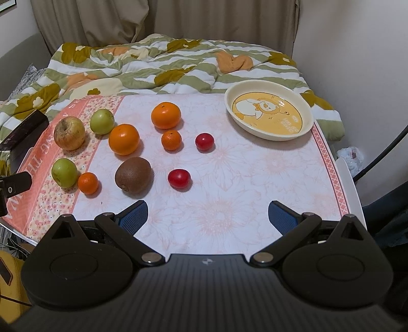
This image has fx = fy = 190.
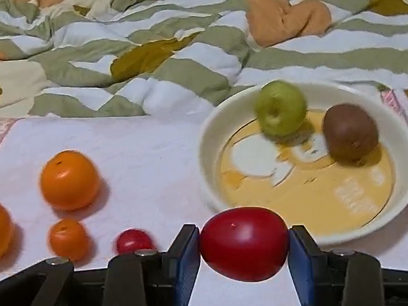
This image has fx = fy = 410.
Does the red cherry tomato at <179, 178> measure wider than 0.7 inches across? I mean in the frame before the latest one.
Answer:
Yes
